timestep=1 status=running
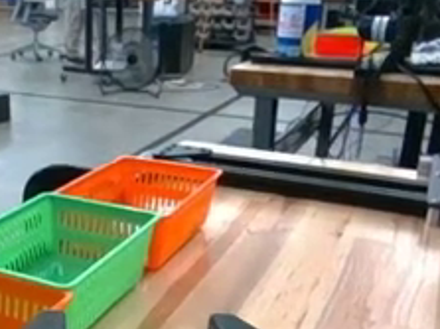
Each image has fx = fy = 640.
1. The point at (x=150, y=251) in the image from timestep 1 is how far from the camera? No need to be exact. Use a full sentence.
The depth of the point at (x=150, y=251) in the image from timestep 1 is 0.5 metres.
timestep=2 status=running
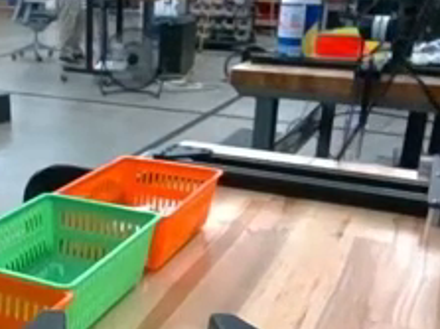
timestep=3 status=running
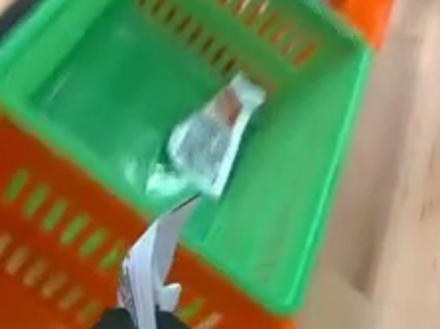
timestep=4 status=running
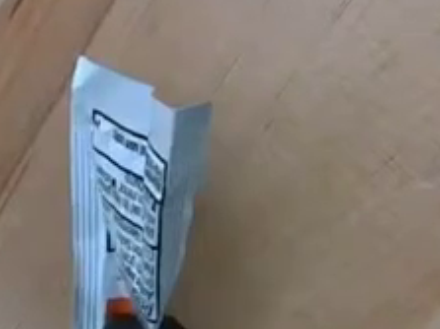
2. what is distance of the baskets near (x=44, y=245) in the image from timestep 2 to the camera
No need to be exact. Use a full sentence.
Relative to the camera, the baskets near (x=44, y=245) in the image from timestep 2 sits at a depth of 0.5 metres.
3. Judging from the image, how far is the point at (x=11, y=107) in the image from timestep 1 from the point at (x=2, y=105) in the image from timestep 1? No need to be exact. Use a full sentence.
Between the point at (x=11, y=107) in the image from timestep 1 and the point at (x=2, y=105) in the image from timestep 1, the distance is 0.1 metres.
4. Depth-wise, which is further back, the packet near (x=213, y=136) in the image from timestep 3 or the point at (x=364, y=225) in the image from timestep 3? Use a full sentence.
Of the packet near (x=213, y=136) in the image from timestep 3 and the point at (x=364, y=225) in the image from timestep 3, the one farther from the camera is the point at (x=364, y=225) in the image from timestep 3.
